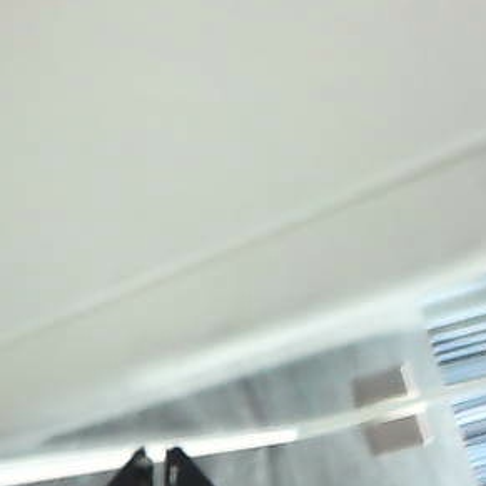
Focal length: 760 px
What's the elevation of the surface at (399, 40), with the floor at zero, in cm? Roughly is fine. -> Its height is 18 centimetres.
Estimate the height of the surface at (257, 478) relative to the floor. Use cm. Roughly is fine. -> Its height is 0 centimetres.
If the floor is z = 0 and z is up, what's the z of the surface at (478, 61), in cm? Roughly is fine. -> Its height is 19 centimetres.
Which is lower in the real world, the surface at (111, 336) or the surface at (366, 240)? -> It's the surface at (111, 336).
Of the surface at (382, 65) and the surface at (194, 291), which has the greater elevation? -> The surface at (382, 65) is higher.
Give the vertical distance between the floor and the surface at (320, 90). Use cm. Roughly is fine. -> It's 17 centimetres up.
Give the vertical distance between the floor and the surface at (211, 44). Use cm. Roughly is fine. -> It's 16 centimetres up.
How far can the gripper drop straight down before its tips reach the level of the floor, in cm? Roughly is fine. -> The tips are 12 centimetres up.
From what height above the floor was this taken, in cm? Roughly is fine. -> The camera is at 19 centimetres.
